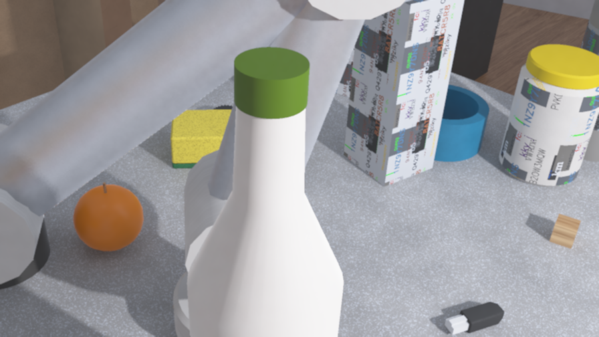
> What's the difference between how far the surface at (x=451, y=103) is and how far the plug near (x=475, y=318) is from the camera, in m? A rough figure will do. Format: JSON
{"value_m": 0.27}
> What's the difference between how far the block near (x=565, y=231) is and how far the surface at (x=271, y=130) is from the camera, in m? A rough figure will do. Format: JSON
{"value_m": 0.38}
> What's the difference between how far the jar near (x=551, y=116) is and how far the surface at (x=176, y=29) is from the camera, in m? A rough figure will do. Format: JSON
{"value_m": 0.30}
> What's the difference between how far the surface at (x=590, y=239) is and how far the surface at (x=283, y=154) is from the camera, in m? A rough figure will do. Format: JSON
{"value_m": 0.39}
> What's the difference between how far the surface at (x=517, y=59) is and how far the surface at (x=424, y=122) is from the camera, in m? A rough figure will do. Format: JSON
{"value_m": 1.82}
> Measure the plug near (x=475, y=318) to the surface at (x=283, y=154), straight line. [m] A rough figure will do. Format: JSON
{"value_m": 0.34}
